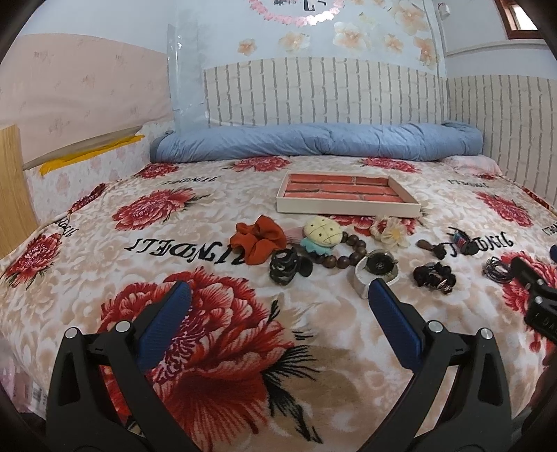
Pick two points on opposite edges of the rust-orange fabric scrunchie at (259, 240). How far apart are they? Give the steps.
True size ≈ 6.9 cm
Opposite edges: (240, 249), (277, 224)
Size in pixels = √((277 − 240)² + (249 − 224)²) = 45 px
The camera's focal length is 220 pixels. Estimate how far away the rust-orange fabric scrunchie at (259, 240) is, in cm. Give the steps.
Depth = focal length × true size / size in pixels = 220 × 6.9 / 45 = 33.7 cm
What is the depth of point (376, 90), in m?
1.17
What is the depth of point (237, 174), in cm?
80.4
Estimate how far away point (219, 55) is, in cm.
112.9
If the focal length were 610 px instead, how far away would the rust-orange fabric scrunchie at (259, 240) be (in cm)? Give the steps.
Depth = focal length × true size / size in pixels = 610 × 6.9 / 45 = 93.5 cm
